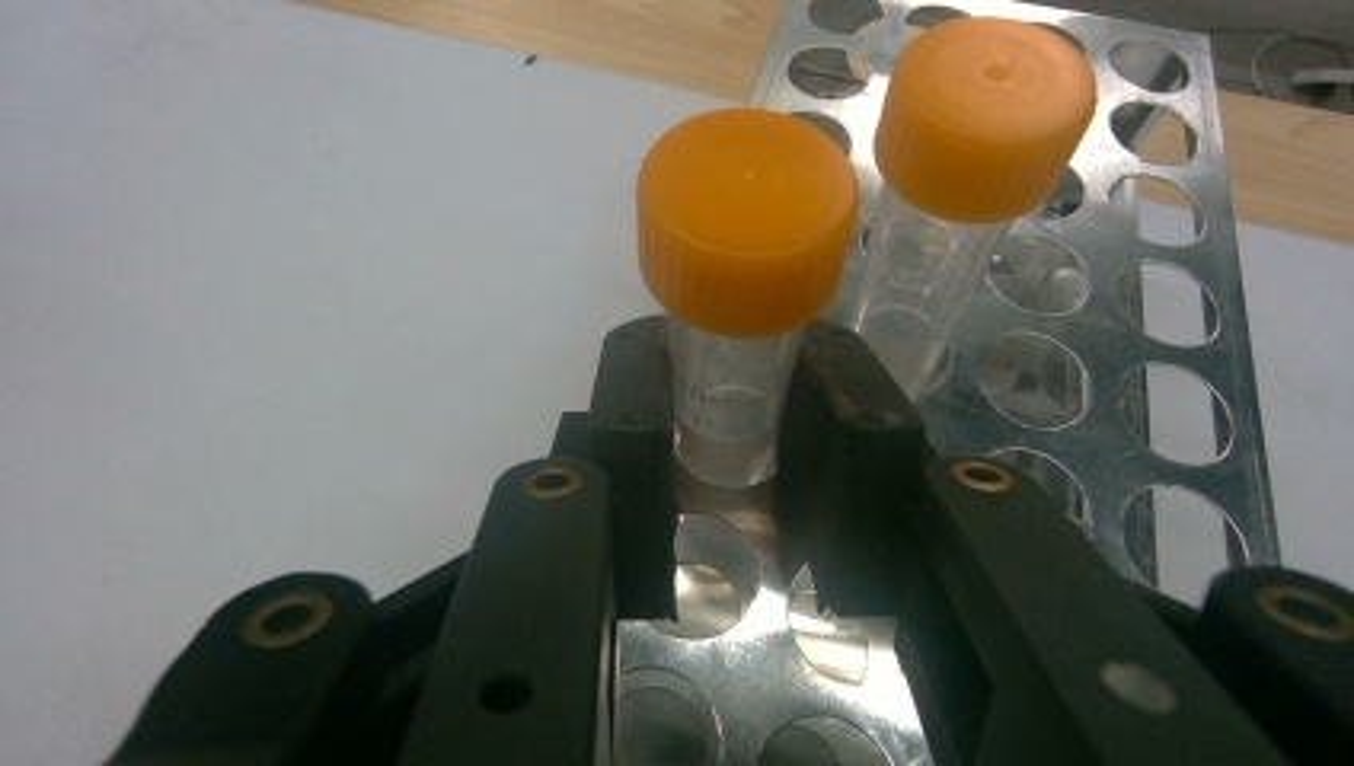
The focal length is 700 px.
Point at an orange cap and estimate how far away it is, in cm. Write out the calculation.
Position in the image: (745, 193)
Endpoints: (747, 110), (747, 336)
Size in pixels = 336 − 110 = 226 px
Physical size ≈ 2.0 cm
Distance = focal length × physical size ÷ size in pixels = 700 × 2.0 ÷ 226 = 6.2 cm
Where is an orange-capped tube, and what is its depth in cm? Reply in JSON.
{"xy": [988, 103], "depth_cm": 6.9}
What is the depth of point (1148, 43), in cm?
16.2
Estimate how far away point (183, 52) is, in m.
0.270
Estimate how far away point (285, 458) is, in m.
0.188
